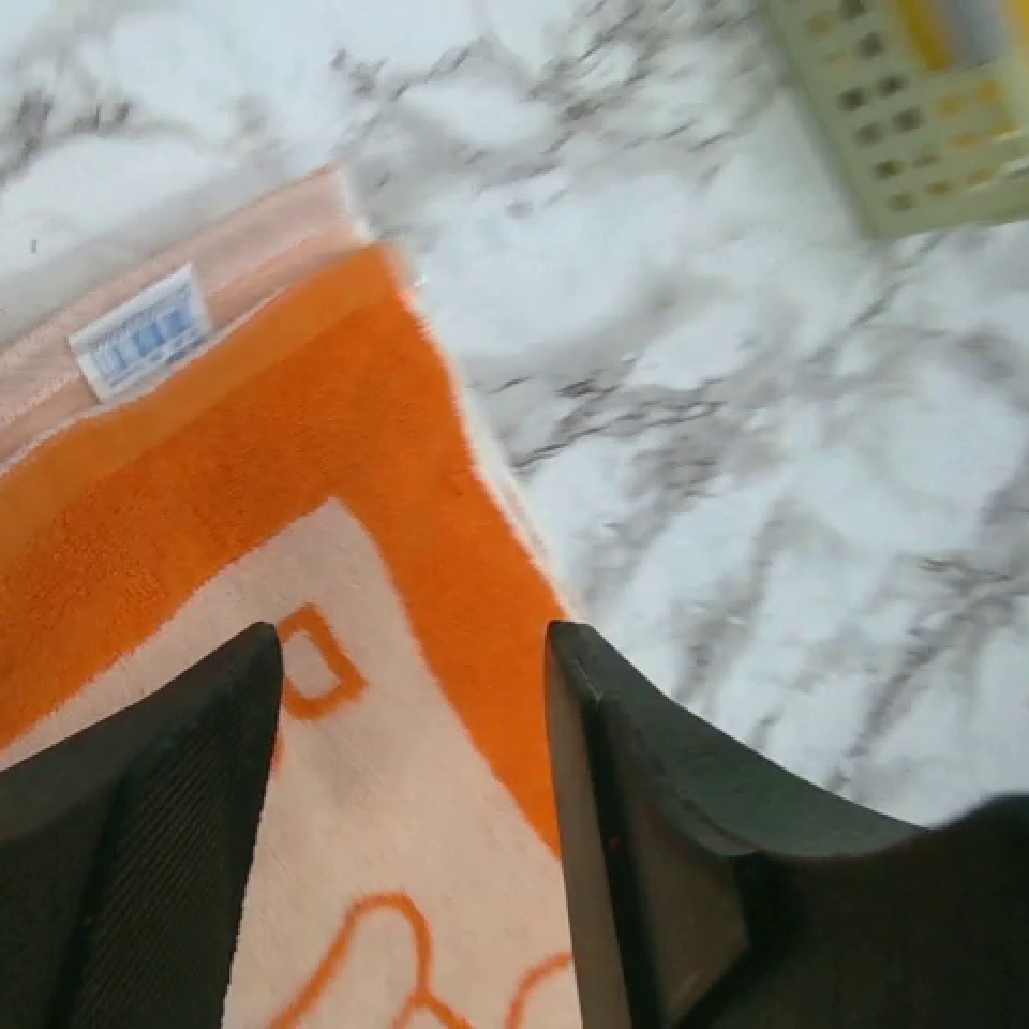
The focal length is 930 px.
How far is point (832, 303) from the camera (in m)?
0.365
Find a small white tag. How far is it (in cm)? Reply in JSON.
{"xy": [155, 331], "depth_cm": 21.7}
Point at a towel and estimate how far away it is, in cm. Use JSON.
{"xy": [211, 466], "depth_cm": 22.1}
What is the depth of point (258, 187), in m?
0.252
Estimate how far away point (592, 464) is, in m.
0.309
